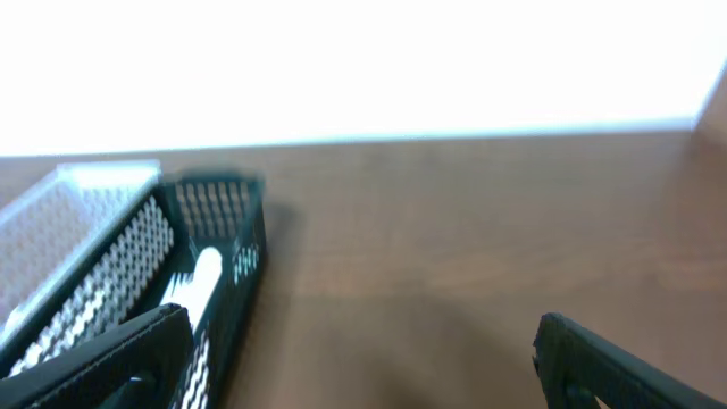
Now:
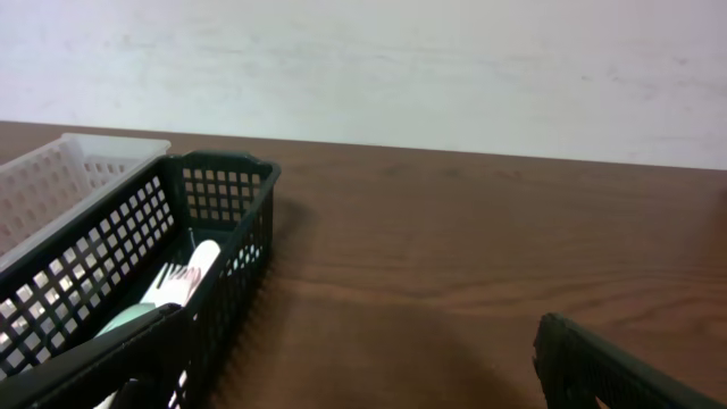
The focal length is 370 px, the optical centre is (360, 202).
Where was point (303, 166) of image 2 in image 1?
[288, 169]
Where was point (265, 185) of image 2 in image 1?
[253, 197]
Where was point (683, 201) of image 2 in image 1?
[644, 159]
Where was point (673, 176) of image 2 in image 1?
[636, 135]
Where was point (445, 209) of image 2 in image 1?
[425, 195]
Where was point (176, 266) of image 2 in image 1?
[182, 281]
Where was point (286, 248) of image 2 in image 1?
[281, 250]
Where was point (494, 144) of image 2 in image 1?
[467, 125]
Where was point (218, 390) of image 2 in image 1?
[235, 385]
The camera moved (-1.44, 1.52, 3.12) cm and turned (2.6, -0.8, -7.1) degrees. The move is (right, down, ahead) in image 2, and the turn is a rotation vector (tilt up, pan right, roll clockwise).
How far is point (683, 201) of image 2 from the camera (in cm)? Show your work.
Same point in image 1: (644, 159)
Lens distortion: small
Without the rotation = (644, 159) rotated by (-2.6, 0.8, 7.1) degrees = (654, 212)
Parallax in x = 654 − 683 = -29 px
Pixels from centre = 654 − 360 = 294 px
Depth = (focal length × move right − pixels from centre × move ahead) / parallax = (370 × (-1.44) − 294 × 3.12) / (-29) = (-532.8 − 917.28) / (-29) = -1450.08 / (-29) = 50.0 cm
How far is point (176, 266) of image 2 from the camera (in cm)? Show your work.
Same point in image 1: (182, 281)
Lens distortion: small
Without the rotation = (182, 281) rotated by (-2.6, 0.8, 7.1) degrees = (177, 276)
Parallax in y = 276 − 266 = 10 px
Pixels from centre = 276 − 202 = 74 px
Depth = (focal length × move down − pixels from centre × move ahead) / parallax = (370 × 1.52 − 74 × 3.12) / 10 = (562.4 − 230.88) / 10 = 331.52 / 10 = 33.2 cm
